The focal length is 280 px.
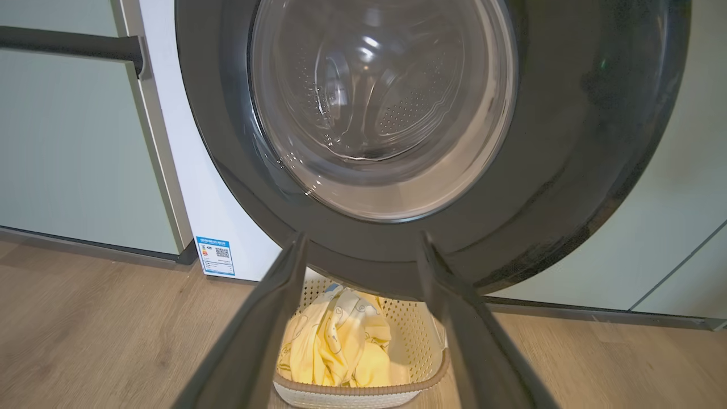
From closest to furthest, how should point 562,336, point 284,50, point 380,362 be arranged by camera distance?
point 284,50
point 380,362
point 562,336

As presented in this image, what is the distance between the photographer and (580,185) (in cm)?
21.5

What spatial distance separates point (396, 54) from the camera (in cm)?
36.4

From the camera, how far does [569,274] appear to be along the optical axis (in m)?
0.575

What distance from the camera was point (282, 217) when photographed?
456 mm

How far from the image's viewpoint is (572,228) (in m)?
0.223

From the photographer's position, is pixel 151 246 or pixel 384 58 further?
pixel 151 246

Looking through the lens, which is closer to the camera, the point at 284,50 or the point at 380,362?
the point at 284,50

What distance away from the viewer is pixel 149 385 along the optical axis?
46.9 centimetres

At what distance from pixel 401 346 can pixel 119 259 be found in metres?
0.708

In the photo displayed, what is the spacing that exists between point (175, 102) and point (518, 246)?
0.482m

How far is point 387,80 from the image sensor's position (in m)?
0.386

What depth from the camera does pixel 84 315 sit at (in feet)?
1.810

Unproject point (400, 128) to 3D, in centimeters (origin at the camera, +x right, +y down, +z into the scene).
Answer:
(5.9, -10.7, 42.4)

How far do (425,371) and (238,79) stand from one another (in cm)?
52.0

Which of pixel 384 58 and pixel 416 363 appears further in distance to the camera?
pixel 416 363

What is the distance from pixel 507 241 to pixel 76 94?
2.016 ft

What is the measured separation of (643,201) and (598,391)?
419 millimetres

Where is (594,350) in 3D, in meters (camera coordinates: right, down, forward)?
(0.564, 0.368, 0.645)

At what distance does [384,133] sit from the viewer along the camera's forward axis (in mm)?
430

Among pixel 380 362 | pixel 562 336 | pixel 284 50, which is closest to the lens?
pixel 284 50

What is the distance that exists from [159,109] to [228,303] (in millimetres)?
417

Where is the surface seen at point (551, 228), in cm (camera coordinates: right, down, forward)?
(16.5, 2.6, 23.7)
